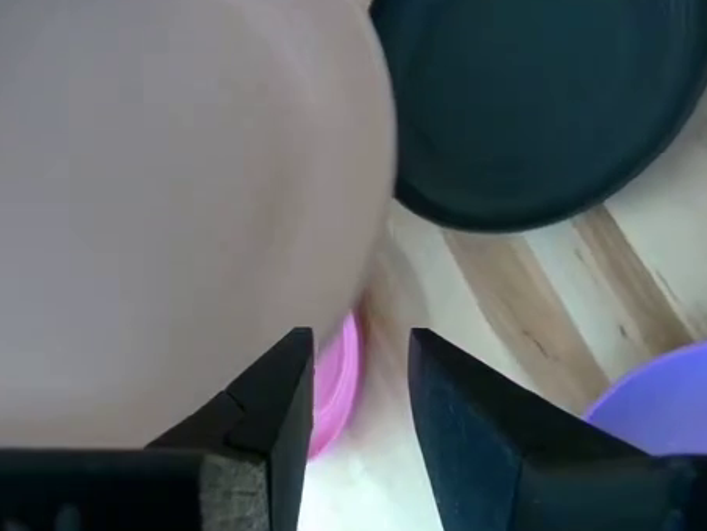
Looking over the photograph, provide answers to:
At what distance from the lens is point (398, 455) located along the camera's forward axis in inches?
13.78

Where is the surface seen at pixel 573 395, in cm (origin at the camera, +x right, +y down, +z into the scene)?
(12.0, 7.1, 28.4)

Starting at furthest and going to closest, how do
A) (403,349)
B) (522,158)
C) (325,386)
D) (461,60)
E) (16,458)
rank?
(325,386) → (403,349) → (461,60) → (522,158) → (16,458)

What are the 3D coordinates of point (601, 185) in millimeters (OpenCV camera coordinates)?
(121, -39, 255)

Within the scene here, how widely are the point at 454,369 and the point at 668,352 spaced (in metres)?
0.197

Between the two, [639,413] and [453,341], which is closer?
[639,413]

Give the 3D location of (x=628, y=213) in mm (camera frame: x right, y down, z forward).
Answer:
(141, -27, 268)

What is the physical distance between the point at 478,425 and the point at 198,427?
3.8cm

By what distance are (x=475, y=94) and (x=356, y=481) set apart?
27.8 cm

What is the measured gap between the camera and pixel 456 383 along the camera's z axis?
0.263 ft

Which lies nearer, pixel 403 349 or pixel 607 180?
pixel 607 180

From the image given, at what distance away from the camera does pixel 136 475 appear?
0.035 m

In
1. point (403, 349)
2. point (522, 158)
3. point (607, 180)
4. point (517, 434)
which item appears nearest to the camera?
point (517, 434)

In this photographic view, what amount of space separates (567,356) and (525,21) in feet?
0.625

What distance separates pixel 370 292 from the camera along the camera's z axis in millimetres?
363

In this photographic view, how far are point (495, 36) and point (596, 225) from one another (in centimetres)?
12.5

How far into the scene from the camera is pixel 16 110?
167 millimetres

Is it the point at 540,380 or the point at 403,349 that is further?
the point at 403,349

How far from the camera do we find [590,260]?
278mm

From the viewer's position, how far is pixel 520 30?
0.293 m

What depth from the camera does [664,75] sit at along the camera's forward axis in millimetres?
245

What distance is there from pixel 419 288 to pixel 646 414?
0.472ft

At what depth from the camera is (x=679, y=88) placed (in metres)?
0.237
